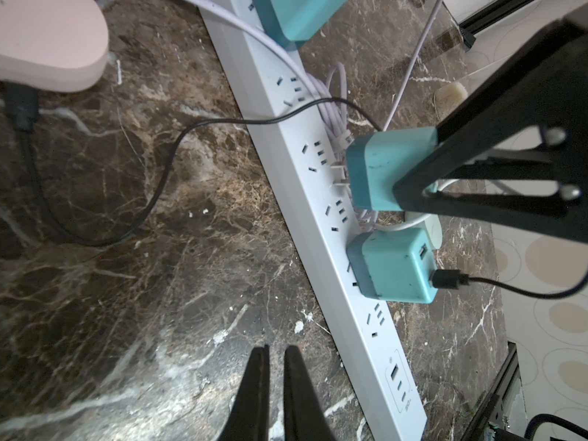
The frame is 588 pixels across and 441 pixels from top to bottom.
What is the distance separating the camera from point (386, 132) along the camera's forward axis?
14.9 cm

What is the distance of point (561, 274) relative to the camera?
57.3cm

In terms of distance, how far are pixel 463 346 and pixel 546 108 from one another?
428 mm

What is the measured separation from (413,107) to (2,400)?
1.518 ft

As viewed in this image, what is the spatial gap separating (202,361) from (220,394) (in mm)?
23

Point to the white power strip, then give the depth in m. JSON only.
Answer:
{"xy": [309, 214], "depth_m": 0.167}

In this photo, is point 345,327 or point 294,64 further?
point 345,327

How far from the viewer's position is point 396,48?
358mm

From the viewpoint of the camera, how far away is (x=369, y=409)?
219mm

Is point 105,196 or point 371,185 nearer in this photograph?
point 105,196

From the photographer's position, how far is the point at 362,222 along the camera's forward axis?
20.2 cm

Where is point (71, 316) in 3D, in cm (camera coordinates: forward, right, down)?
(9.9, -9.6, 3.9)

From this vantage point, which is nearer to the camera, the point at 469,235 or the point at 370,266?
the point at 370,266

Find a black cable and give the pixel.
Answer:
(159, 191)

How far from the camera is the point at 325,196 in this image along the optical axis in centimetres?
17.4

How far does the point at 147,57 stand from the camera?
0.131 m

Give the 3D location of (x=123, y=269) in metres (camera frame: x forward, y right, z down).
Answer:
(0.114, -0.083, 0.023)

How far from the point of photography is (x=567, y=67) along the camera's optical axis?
0.257 ft

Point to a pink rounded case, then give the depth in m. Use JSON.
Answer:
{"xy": [12, 41], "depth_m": 0.081}

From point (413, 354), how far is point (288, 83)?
0.299m
